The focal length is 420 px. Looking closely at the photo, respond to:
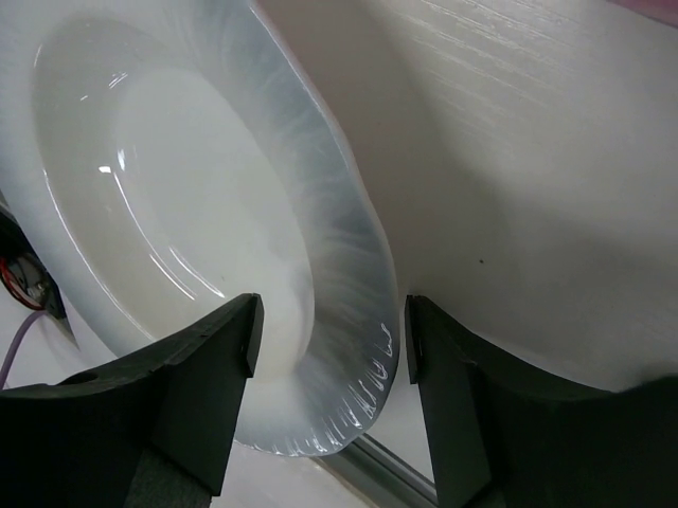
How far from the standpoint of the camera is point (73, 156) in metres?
0.20

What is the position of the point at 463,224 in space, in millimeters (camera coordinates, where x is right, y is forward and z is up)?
(35, 125, 8)

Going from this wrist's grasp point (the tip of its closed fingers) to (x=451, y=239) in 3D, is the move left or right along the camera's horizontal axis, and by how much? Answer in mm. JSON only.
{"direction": "right", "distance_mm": 38}

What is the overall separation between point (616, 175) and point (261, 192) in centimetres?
11.6

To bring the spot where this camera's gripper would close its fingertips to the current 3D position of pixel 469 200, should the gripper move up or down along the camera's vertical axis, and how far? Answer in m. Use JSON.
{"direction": "up", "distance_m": 0.034}

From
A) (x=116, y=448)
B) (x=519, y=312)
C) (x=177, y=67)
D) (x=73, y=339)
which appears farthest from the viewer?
(x=73, y=339)

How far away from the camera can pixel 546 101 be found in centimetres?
9.8

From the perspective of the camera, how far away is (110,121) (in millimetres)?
184

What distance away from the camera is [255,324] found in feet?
0.48

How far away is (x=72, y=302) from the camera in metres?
0.23

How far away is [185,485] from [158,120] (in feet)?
0.47

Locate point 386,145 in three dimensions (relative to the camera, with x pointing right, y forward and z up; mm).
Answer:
(11, 126, 32)

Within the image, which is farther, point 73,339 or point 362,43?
point 73,339

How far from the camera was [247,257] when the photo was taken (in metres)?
0.18

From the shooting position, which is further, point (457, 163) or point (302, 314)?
point (302, 314)

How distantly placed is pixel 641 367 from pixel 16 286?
0.45 meters

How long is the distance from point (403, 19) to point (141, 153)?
13.9 centimetres

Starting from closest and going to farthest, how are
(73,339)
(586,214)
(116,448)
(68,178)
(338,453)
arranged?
1. (116,448)
2. (586,214)
3. (68,178)
4. (338,453)
5. (73,339)

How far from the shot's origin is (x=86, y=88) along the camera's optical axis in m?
0.17

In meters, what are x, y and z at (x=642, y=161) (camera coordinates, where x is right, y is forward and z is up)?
(0.067, 0.094, 0.020)

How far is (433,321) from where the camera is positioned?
0.12m

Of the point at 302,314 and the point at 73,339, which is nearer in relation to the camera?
the point at 302,314

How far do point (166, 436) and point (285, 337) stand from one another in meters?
0.11

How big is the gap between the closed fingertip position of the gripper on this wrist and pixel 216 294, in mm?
87

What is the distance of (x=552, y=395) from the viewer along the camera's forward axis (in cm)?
6.4

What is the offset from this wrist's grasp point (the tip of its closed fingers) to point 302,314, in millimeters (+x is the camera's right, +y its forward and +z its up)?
(-14, 31, -9)
